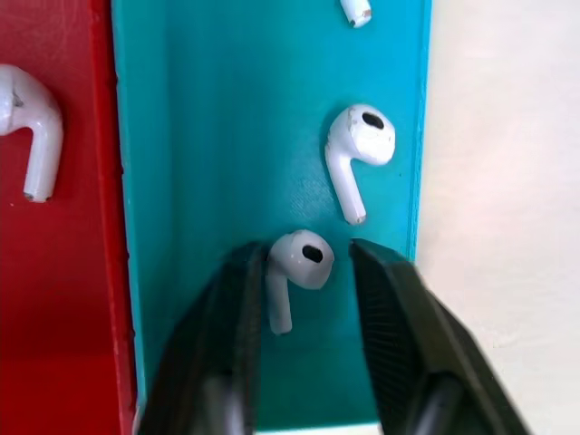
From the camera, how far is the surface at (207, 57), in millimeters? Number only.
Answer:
92
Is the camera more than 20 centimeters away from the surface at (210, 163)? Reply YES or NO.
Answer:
NO.
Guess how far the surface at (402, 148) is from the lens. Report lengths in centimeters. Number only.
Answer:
10.4
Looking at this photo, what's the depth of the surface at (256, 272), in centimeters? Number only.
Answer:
7.9
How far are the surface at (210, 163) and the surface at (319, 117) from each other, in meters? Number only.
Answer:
0.033
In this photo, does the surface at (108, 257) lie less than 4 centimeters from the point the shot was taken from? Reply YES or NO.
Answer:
NO.
